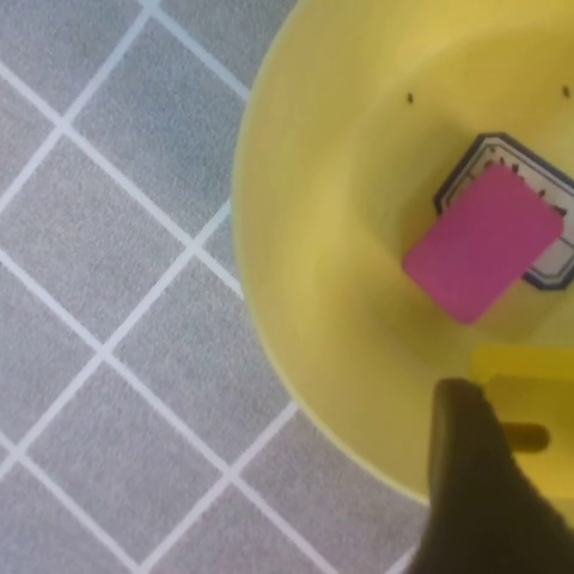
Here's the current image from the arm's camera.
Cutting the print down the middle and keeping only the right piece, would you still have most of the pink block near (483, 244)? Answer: yes
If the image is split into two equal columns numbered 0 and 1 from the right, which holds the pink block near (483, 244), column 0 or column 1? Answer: column 0
